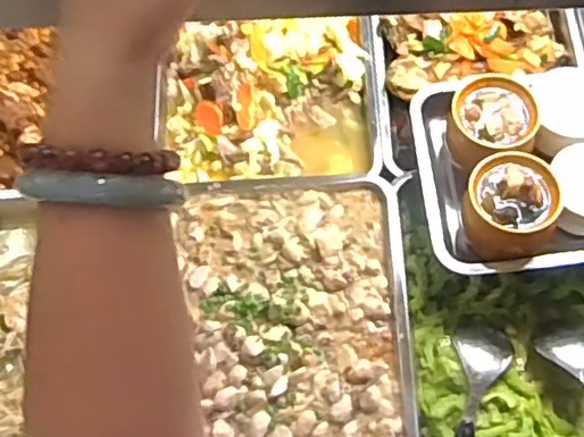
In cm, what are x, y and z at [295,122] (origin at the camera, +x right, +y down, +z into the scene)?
(0.9, -12.6, 89.4)

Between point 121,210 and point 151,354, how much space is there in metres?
0.072

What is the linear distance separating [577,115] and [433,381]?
1.217 feet

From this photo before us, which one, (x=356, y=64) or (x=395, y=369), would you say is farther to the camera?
(x=356, y=64)

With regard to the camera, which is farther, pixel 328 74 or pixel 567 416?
pixel 328 74

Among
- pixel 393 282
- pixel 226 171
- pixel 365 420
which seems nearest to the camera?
pixel 365 420

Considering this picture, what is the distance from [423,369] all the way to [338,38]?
1.536 feet

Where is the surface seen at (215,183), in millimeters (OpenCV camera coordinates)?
(-89, -41, 835)

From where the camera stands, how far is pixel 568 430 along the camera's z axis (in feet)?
2.204

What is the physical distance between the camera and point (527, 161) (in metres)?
0.705

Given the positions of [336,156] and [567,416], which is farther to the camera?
[336,156]

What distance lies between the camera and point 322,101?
0.906 metres

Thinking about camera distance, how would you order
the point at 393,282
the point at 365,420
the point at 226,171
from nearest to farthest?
the point at 365,420
the point at 393,282
the point at 226,171

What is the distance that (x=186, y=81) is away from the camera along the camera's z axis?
3.032 ft

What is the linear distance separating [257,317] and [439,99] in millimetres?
357

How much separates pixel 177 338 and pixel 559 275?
21.37 inches

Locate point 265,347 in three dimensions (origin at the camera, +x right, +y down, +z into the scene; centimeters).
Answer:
(-2.8, 14.2, 72.2)

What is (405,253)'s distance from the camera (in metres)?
0.771

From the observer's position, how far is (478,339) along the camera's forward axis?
0.725 metres

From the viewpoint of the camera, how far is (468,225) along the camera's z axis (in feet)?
2.376

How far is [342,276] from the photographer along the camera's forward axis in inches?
29.81

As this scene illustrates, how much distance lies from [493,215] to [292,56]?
1.162 ft

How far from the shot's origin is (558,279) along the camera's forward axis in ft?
2.425
